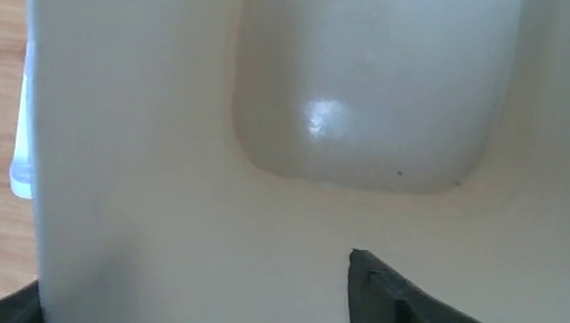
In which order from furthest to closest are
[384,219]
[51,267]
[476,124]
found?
[476,124]
[384,219]
[51,267]

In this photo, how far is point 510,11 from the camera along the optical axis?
1.031ft

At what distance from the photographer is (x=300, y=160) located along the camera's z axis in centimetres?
32.2

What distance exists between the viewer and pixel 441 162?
32.7cm

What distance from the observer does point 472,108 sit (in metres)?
0.327

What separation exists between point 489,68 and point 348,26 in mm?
82

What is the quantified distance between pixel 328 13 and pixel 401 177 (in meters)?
0.102

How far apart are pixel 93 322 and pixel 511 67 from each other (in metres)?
0.278

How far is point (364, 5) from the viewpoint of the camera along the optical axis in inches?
12.71

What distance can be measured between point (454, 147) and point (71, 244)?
264 mm

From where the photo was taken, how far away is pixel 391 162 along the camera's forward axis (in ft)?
1.075

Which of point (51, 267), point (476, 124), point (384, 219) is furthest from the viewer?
point (476, 124)

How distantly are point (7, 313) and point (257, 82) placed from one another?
0.234 m

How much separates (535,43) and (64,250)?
276 millimetres

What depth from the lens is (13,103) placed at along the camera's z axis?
0.354 meters

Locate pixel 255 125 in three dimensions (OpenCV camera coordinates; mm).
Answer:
(-17, -20, 313)

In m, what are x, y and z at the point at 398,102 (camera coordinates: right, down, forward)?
(0.065, -0.034, 0.330)

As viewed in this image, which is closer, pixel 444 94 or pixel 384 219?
pixel 384 219

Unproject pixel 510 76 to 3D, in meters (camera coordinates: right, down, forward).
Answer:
(0.124, -0.047, 0.319)

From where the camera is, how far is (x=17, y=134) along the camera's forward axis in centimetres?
35.5

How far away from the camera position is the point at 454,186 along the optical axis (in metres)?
0.323
